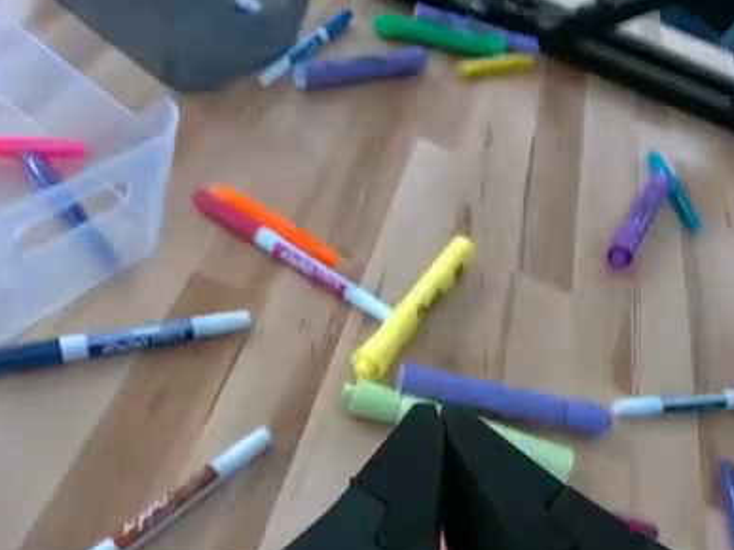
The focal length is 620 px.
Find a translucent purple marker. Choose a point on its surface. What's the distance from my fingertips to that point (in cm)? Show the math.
Where the fingertips would meet: at (448, 439), depth ≈ 11.0 cm
Translucent purple marker: at (494, 399), depth ≈ 32.3 cm
Ahead = object depth − fingertip depth = 32.3 − 11.0 = 21.3 cm
Right of the fingertips ≈ 4.4 cm
Down from the fingertips ≈ 1.6 cm
Total distance = √(ahead² + right² + down²) = √(21.3² + 4.4² + 1.6²) = 21.8 cm
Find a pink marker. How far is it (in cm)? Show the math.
Pixel: (258, 234)
Edges: (194, 196), (390, 315)
Span in the image = √((390 − 194)² + (315 − 196)²) = 229 px
Physical span ≈ 13.5 cm
Distance = focal length × physical span ÷ span in the image = 620 × 13.5 ÷ 229 = 36.6 cm
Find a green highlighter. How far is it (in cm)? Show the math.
Pixel: (401, 29)
Edges: (373, 23), (505, 49)
Span in the image = √((505 − 373)² + (49 − 23)²) = 135 px
Physical span ≈ 12.2 cm
Distance = focal length × physical span ÷ span in the image = 620 × 12.2 ÷ 135 = 56.0 cm
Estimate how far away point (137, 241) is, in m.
0.317
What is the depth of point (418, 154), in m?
0.451
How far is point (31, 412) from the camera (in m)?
0.269
